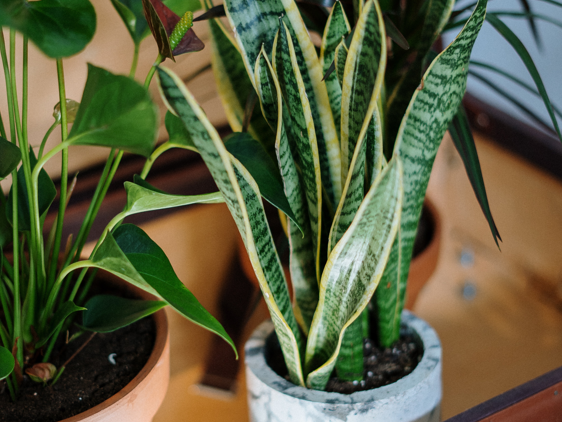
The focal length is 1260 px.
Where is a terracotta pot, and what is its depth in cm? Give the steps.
Position in the image: (415, 269)
Edge pixels: (242, 267), (438, 256)
Size in the image = sqrt((438 - 242)^2 + (267 - 256)^2) = 196 px
Actual size: about 13.8 cm
Distance = focal length * actual size / size in the image = 1260 * 13.8 / 196 = 88.7 cm
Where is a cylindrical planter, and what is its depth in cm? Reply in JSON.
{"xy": [331, 417], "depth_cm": 71.2}
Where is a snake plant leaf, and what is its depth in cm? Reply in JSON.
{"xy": [424, 152], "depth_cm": 70.6}
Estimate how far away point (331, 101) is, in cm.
71.1
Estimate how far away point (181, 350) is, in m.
0.95
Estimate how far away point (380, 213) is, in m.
0.66
